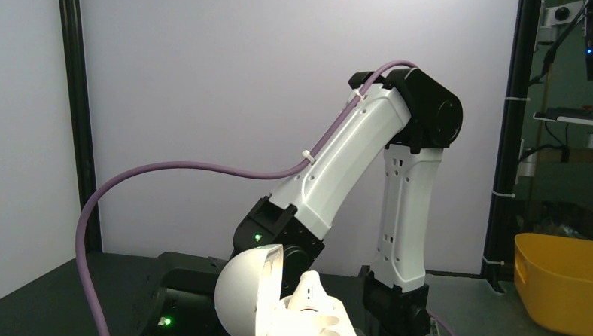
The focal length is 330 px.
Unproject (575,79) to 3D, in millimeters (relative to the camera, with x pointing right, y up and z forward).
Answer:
(566, 180, 637)

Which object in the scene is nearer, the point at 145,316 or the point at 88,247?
the point at 145,316

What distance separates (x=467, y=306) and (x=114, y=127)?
3.006 feet

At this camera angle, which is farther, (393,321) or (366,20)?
(366,20)

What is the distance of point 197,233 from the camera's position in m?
0.859

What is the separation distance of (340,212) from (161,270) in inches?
22.08

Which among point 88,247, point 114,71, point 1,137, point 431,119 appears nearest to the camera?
point 431,119

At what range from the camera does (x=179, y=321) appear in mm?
264

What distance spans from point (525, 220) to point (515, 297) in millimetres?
175

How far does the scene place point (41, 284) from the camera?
0.710 m

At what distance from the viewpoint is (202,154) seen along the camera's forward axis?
82.0 centimetres

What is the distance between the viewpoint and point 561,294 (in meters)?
0.542

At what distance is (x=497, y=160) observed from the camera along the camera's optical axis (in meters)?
0.710

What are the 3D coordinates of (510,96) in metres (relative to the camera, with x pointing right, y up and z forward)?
(0.454, 0.151, 0.672)

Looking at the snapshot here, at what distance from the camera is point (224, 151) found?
0.810 meters

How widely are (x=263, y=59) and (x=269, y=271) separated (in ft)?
1.942

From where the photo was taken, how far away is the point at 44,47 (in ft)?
2.425

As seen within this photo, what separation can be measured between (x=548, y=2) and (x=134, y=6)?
2.933ft

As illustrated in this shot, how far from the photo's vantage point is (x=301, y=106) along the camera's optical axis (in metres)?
0.762

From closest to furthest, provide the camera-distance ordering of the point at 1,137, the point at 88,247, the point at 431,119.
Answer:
the point at 431,119, the point at 1,137, the point at 88,247

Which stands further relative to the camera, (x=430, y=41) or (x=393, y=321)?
(x=430, y=41)

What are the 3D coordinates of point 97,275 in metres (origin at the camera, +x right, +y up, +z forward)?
(-0.449, -0.242, 0.749)

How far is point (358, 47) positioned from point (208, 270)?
60.1 cm
